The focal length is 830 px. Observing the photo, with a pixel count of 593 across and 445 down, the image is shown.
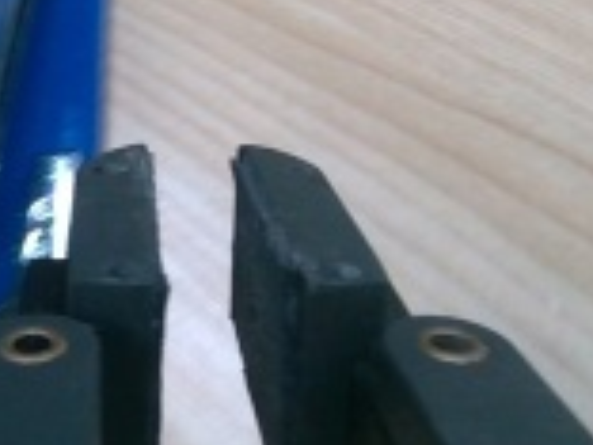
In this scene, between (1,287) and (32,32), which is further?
(32,32)

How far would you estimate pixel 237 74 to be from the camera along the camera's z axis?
200mm

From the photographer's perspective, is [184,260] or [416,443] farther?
[184,260]

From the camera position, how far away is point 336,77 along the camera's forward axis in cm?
20.0

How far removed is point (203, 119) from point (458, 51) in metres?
0.063

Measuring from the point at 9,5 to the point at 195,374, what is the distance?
0.087 meters

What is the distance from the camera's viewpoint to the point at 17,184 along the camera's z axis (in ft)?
0.527

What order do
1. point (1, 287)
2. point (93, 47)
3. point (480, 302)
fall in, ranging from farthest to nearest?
point (93, 47)
point (480, 302)
point (1, 287)

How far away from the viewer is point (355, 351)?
0.078 meters

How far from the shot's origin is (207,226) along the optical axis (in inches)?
6.93

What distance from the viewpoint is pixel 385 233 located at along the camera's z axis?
0.177m

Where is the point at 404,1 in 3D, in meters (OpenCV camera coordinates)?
(0.026, -0.055, 0.214)

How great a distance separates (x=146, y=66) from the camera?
0.200 meters

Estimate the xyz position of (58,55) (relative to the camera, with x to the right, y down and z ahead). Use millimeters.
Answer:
(-55, -39, 184)

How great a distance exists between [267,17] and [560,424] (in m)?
0.162

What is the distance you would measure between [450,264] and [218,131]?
0.190 feet

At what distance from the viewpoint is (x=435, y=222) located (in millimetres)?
179

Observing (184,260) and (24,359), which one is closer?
(24,359)

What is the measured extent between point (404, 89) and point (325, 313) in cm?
12.9

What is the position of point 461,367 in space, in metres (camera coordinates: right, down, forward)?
(0.013, 0.012, 0.072)

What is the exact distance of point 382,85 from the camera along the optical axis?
19.8 cm

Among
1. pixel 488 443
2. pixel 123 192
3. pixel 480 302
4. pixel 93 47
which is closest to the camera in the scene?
pixel 488 443

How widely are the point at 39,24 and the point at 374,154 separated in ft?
0.274
